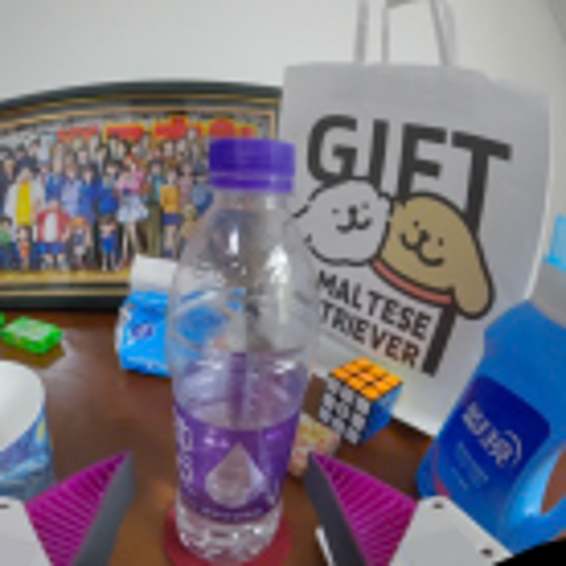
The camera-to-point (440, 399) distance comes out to 0.30 m.
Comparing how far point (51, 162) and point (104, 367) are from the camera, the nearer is point (104, 367).
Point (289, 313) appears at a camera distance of 0.13 m.
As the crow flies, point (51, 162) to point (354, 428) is 0.53 m.
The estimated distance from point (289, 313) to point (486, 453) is 0.18 m.
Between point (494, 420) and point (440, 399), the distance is 0.12 m.
